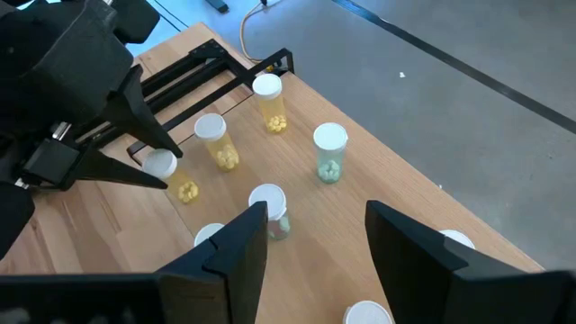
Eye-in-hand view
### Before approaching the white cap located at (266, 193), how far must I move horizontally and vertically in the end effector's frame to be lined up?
left by 3.0 centimetres, down by 3.9 centimetres

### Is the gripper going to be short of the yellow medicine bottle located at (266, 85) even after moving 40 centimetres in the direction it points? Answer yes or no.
no

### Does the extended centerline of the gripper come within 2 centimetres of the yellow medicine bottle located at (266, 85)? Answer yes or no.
no

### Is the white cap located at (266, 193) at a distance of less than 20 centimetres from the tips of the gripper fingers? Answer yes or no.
yes

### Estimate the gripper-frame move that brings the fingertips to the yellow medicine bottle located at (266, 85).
left by 3.6 centimetres, up by 2.8 centimetres, forward by 17.6 centimetres

